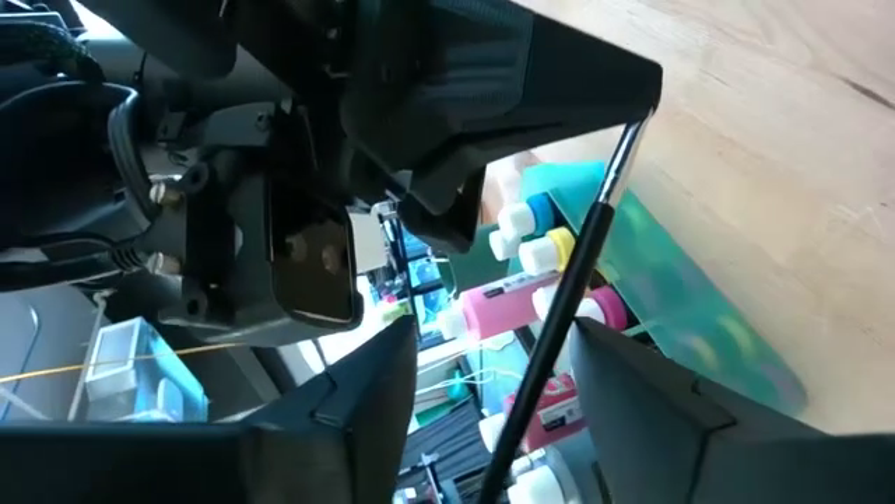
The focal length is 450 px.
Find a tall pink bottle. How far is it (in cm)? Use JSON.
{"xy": [492, 310], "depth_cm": 41.7}
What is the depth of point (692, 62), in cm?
27.3
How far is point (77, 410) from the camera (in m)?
3.026
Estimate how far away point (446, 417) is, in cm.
534.8
